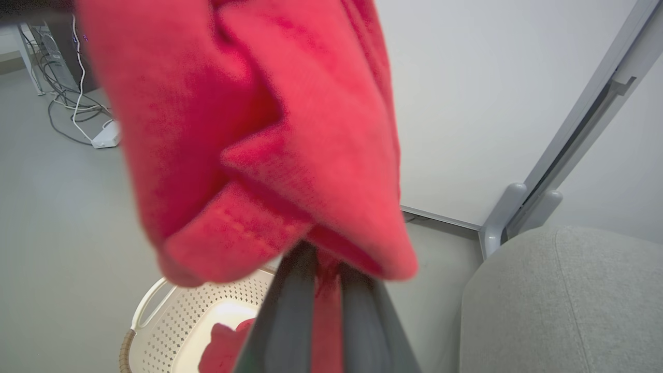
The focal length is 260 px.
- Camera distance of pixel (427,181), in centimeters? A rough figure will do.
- About 65 cm from the camera.
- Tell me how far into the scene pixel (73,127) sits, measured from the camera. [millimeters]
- Pixel (73,127) sits about 1118 mm away.
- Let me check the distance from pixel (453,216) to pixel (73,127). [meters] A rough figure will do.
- About 1.62 m, straight-line.
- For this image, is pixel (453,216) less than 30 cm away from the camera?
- No.
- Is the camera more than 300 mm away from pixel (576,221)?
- Yes.
